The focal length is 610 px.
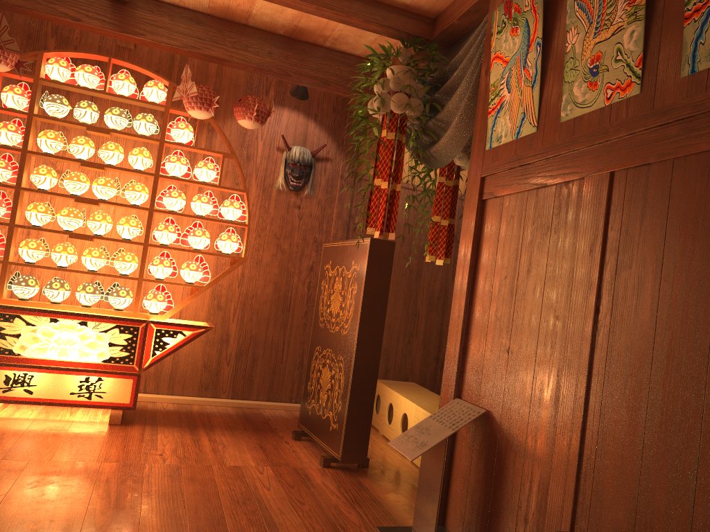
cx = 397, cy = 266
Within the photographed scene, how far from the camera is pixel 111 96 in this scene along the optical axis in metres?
3.77

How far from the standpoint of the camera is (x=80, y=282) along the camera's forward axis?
4.25 meters

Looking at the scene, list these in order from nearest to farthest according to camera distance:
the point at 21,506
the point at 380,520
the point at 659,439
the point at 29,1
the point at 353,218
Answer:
1. the point at 659,439
2. the point at 21,506
3. the point at 380,520
4. the point at 29,1
5. the point at 353,218

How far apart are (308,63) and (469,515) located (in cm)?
294

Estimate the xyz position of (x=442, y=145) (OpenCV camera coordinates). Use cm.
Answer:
(23, -63, 321)

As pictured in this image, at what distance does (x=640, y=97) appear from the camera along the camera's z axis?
5.84ft

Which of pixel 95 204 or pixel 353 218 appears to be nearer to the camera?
pixel 95 204

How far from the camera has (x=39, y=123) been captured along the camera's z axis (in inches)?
164

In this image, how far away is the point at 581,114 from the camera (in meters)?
2.03

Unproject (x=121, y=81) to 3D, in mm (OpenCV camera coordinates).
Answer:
(-1698, -1136, 3767)

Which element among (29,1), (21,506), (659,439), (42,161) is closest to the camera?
(659,439)

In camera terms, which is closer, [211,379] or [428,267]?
[211,379]

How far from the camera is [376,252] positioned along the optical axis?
3.29 meters

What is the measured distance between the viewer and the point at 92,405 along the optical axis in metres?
3.60

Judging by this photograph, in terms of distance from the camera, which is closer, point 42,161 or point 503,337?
point 503,337

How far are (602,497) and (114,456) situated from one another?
7.71 ft

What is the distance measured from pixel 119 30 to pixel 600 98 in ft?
9.66

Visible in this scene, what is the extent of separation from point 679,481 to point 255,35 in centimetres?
350

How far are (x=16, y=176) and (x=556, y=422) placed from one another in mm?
3335

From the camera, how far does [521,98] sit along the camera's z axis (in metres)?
2.39

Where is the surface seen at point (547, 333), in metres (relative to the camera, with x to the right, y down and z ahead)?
(0.51, 0.23, 2.07)

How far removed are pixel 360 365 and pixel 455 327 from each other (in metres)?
0.80

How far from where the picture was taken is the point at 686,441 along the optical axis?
1488mm
